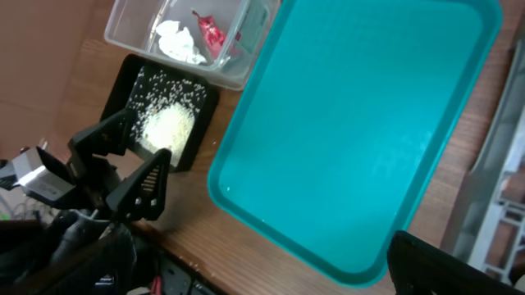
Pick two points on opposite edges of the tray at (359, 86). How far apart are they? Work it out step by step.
Physical span ≈ 30.5 cm
Opposite edges: (255, 68), (441, 152)
Span in pixels = √((441 - 255)² + (152 - 68)²) = 204 px
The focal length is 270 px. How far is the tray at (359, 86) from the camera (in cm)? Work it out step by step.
Depth = focal length · physical span / span in pixels = 270 · 30.5 / 204 = 40.4 cm
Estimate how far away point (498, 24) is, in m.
0.313
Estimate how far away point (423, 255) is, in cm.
7.5
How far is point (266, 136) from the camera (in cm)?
44.5
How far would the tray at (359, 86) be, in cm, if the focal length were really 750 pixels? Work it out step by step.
Depth = focal length · physical span / span in pixels = 750 · 30.5 / 204 = 112.1 cm
